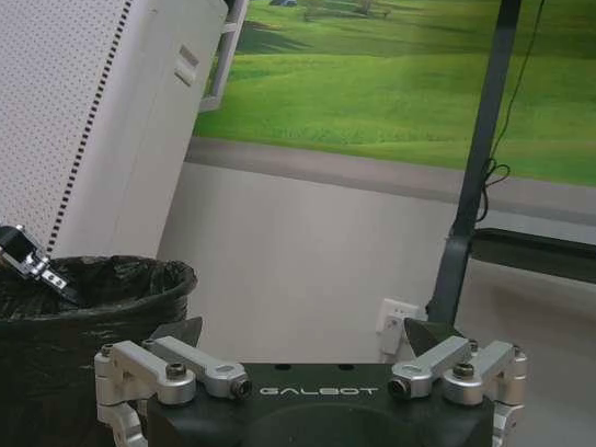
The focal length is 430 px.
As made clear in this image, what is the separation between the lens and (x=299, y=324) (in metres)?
1.094

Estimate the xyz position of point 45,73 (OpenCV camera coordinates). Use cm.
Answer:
(-52.2, -31.0, 86.4)

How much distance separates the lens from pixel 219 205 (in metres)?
1.240

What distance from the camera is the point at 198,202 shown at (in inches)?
49.82

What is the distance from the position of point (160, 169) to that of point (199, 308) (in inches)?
16.79

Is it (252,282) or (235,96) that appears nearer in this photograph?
(252,282)

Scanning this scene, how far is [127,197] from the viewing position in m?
0.894

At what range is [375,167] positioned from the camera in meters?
1.109

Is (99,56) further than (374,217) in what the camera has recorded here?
No

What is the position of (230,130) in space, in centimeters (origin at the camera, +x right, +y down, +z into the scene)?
(-20.2, -27.6, 127.5)

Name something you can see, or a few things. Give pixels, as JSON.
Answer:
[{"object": "bin", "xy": [59, 324]}]

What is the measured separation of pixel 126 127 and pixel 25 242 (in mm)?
466

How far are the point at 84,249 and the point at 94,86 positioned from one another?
0.316 meters

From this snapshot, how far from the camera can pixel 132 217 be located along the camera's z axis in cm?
92.0

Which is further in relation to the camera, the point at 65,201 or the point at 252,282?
the point at 252,282

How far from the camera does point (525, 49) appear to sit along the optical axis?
3.424 ft

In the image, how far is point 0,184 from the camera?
0.842 m

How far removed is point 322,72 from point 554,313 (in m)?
0.831
